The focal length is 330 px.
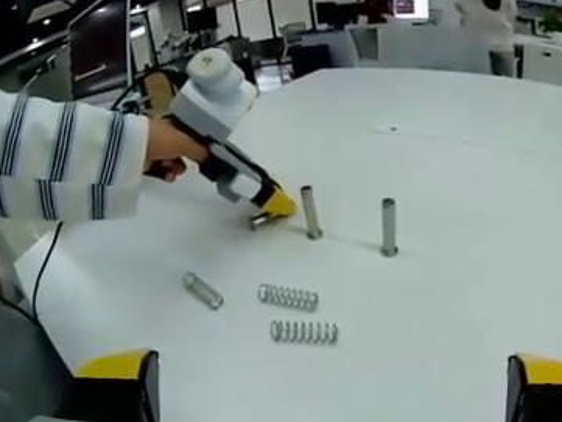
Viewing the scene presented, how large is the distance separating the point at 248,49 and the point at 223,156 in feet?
18.179

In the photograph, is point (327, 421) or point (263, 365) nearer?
point (327, 421)

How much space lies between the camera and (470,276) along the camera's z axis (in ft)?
0.824

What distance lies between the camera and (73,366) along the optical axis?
25.4 cm

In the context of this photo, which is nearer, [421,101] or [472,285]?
[472,285]

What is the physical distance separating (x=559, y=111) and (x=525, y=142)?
0.279m

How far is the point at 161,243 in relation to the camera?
40.0cm

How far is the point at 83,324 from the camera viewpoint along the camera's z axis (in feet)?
0.994

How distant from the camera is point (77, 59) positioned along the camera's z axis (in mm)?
664

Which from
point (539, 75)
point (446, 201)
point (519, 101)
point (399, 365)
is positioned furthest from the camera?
point (539, 75)

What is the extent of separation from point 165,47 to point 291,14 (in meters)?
2.308

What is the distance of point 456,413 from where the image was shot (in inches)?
6.29

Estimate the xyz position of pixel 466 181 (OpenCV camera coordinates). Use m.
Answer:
(0.238, -0.039, 0.377)

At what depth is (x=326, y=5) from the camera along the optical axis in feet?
15.086

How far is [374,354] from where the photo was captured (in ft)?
0.713

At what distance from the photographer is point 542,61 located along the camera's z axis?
1.863 m

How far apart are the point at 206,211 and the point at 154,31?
248.15 inches

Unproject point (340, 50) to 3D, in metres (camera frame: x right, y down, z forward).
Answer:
(0.780, -2.281, 4.225)

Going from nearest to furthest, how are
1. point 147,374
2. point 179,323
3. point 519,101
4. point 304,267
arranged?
point 147,374 → point 179,323 → point 304,267 → point 519,101

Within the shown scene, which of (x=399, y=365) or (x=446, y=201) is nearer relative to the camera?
(x=399, y=365)

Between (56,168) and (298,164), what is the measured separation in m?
0.354

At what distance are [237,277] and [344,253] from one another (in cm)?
10.9

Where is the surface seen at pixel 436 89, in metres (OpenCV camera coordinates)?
(0.400, -0.324, 0.753)
